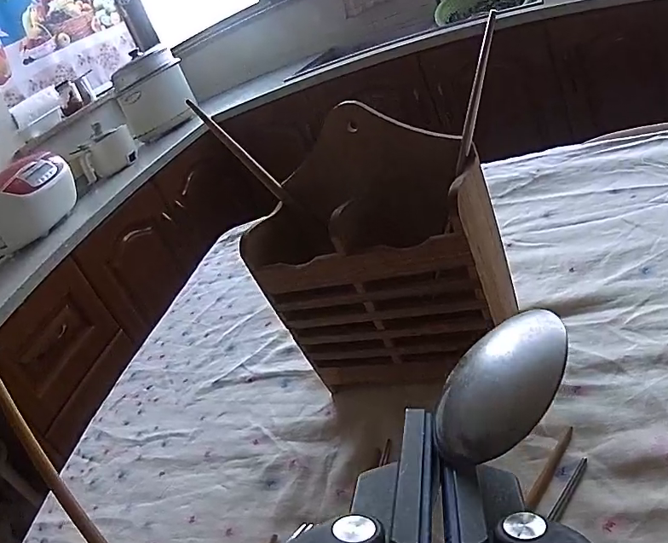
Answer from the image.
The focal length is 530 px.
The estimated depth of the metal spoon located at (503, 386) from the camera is 0.094 m.
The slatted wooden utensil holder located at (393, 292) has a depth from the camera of 0.307 m.
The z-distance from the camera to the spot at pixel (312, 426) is 0.365 m.
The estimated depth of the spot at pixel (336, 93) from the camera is 1.473 m.
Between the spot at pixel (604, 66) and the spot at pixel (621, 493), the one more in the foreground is the spot at pixel (621, 493).
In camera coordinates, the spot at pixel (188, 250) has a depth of 1.504 m.
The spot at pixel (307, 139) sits 1.598 m from the camera.
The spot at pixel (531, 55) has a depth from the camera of 1.221 m.
